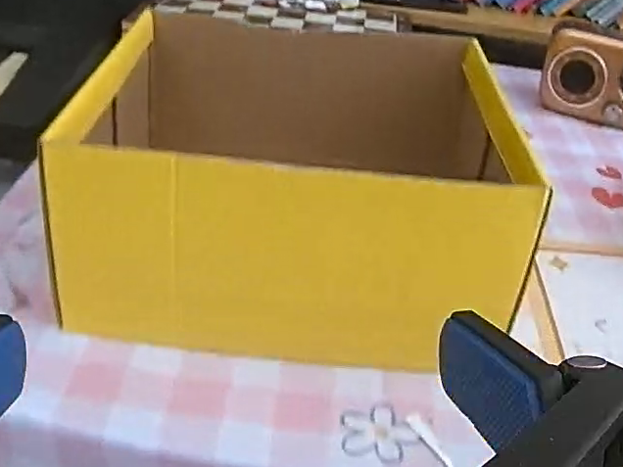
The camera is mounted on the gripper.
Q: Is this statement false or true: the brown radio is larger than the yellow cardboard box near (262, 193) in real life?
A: false
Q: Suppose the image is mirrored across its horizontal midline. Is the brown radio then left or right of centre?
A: right
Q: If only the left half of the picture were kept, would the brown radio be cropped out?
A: yes
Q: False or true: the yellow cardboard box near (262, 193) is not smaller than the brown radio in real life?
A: true
